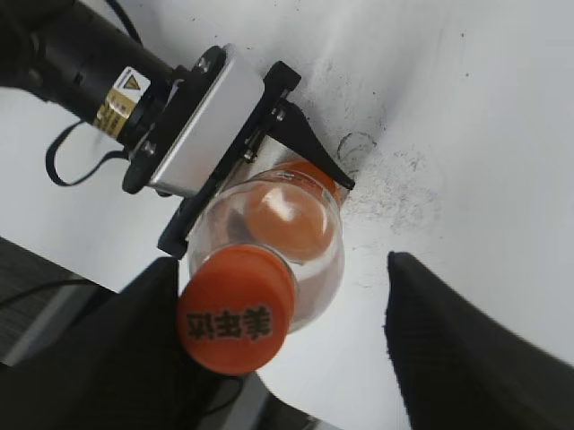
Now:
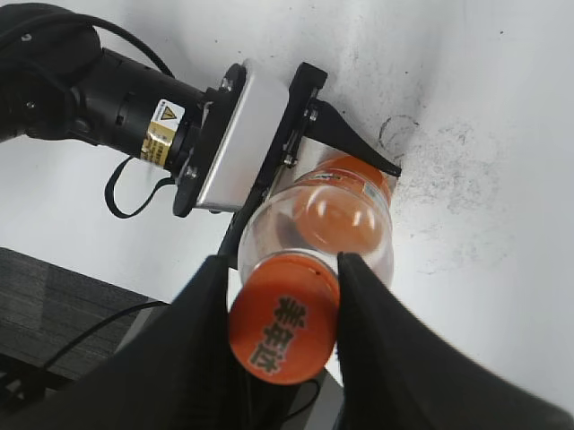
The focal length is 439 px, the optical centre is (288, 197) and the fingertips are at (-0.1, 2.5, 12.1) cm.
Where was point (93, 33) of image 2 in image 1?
out of view
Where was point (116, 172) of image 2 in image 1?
[60, 137]
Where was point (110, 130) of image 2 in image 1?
[66, 88]
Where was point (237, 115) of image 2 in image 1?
[209, 97]
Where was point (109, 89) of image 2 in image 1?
[73, 44]
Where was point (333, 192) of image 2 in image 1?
[294, 191]
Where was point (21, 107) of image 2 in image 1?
out of view
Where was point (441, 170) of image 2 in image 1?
[390, 191]
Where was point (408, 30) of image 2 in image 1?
[383, 53]
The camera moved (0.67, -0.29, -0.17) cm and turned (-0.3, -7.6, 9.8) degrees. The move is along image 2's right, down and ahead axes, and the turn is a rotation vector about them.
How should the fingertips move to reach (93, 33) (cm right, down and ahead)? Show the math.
Match in image 1: out of view, so can't triangulate
Depth: about 25.8 cm
Right of the camera: about -11.3 cm
Down from the camera: about -9.6 cm
Offset = (right, down, depth) - fingertips = (-11.3, -9.6, 25.8) - (-0.1, 2.5, 12.1) = (-11.2, -12.1, 13.7) cm
Between the fingers? no
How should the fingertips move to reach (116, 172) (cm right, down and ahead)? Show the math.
Match in image 1: (60, 137)
Lens distortion: small
With the camera's turn undone = (60, 137) rotated by (0.3, 7.6, -9.8) degrees = (123, 171)
Shift in x = 123 - 116 = 7 px, too small to triangulate
Depth: about 31.3 cm
Right of the camera = (x - centre x) * depth / focal length = (116 - 288) * 31.3 / 439 = -12.3 cm
Down from the camera = (y - centre y) * depth / focal length = (172 - 197) * 31.3 / 439 = -1.8 cm
Offset = (right, down, depth) - fingertips = (-12.3, -1.8, 31.3) - (-0.1, 2.5, 12.1) = (-12.2, -4.3, 19.2) cm
Between the fingers? no
